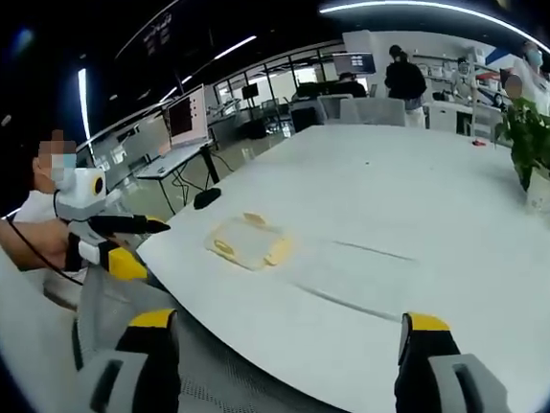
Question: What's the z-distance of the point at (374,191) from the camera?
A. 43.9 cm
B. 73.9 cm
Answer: A. 43.9 cm

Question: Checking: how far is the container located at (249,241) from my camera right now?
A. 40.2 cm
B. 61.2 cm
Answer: A. 40.2 cm

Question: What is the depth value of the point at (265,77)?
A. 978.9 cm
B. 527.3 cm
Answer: B. 527.3 cm

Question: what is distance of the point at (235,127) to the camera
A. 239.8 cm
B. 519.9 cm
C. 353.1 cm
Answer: B. 519.9 cm

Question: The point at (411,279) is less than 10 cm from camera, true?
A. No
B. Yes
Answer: A. No

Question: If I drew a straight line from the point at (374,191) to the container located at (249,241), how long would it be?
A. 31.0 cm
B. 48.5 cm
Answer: A. 31.0 cm

